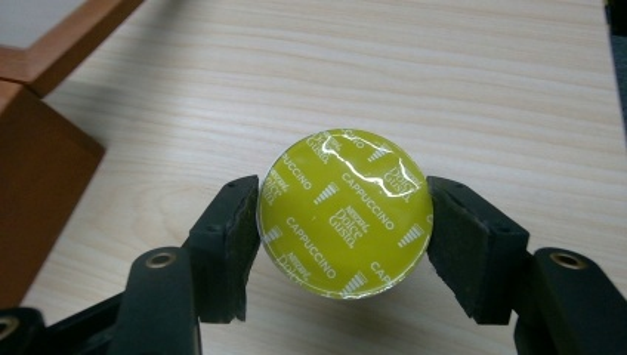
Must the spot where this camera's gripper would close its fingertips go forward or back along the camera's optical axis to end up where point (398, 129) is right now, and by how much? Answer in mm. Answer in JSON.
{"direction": "forward", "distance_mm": 52}

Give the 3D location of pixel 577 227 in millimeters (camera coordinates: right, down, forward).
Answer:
(115, 22, 138)

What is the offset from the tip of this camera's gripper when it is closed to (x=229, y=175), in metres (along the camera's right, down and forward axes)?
(-0.050, -0.007, 0.047)

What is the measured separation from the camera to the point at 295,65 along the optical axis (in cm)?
18.6

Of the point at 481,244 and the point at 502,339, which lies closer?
the point at 481,244

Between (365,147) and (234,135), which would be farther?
(234,135)

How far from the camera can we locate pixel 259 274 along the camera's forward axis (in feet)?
0.457

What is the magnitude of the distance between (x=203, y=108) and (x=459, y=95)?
0.454ft

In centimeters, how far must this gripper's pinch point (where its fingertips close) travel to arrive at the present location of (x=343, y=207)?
3.2

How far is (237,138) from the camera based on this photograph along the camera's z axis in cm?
16.8

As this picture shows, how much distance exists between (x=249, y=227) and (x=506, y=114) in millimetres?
149

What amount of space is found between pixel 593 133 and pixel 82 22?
251mm

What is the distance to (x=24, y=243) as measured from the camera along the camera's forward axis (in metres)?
0.135

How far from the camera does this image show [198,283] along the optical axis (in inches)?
2.59

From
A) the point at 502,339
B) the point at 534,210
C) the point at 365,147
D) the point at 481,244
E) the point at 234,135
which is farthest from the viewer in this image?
the point at 234,135

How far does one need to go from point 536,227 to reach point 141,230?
179mm

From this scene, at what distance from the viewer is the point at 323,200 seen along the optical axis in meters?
0.081

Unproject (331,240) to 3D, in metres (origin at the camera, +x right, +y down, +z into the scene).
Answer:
(0.005, 0.016, 0.079)

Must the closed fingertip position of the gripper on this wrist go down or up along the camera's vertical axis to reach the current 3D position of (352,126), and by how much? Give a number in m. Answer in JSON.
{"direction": "up", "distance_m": 0.033}

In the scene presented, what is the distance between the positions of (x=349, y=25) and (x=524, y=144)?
11.8cm

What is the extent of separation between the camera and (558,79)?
0.558 feet

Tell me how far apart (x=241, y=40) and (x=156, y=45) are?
54 millimetres

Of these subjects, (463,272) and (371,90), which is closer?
(463,272)

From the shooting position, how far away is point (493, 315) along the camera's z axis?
0.068m

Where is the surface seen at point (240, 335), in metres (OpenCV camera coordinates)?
(-0.029, 0.064, 0.130)

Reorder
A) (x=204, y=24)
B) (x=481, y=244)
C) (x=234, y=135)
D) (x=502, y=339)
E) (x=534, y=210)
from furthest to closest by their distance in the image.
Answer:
(x=204, y=24), (x=234, y=135), (x=534, y=210), (x=502, y=339), (x=481, y=244)

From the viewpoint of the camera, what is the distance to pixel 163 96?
0.599 feet
